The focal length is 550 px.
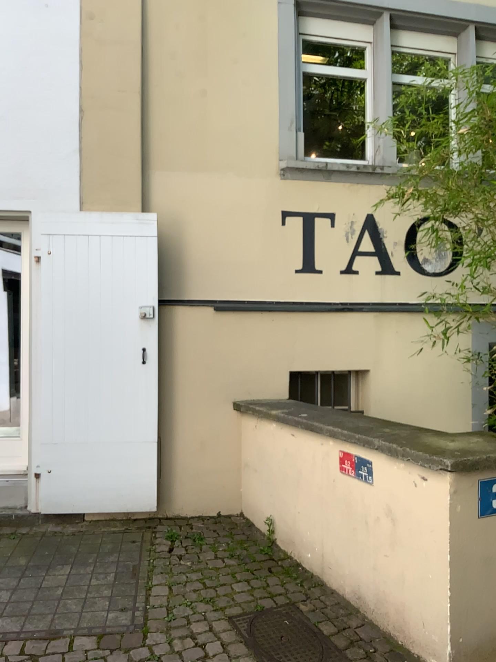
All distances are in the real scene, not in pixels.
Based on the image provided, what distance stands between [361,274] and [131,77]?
2279 mm

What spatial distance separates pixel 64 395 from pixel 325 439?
1.84 meters

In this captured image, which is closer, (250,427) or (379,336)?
(250,427)

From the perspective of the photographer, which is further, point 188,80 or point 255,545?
point 188,80

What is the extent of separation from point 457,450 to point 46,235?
2.94m

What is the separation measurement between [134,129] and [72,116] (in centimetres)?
43

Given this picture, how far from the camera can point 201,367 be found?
159 inches

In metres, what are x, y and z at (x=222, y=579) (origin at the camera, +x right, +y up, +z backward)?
(-0.15, -1.40, -3.08)

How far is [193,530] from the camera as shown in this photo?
3768 millimetres

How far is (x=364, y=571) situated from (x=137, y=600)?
118cm

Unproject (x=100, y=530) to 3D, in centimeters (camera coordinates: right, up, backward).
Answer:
(-100, -135, -370)

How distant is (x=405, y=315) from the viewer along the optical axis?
4441 millimetres

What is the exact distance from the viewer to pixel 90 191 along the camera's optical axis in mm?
3869

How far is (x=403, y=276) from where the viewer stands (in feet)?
14.7

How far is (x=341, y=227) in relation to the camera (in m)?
4.42

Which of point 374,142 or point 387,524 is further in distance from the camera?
point 374,142

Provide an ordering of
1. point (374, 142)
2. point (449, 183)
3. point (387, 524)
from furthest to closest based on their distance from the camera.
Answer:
point (374, 142) → point (449, 183) → point (387, 524)

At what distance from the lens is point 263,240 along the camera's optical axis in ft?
14.0

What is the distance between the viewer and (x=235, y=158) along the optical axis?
4.24 m

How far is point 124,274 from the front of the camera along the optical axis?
3809mm

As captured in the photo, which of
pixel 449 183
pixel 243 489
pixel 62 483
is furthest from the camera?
pixel 243 489

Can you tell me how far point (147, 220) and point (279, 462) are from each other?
1.88 metres

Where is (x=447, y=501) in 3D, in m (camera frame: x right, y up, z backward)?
(0.80, -0.70, -2.23)
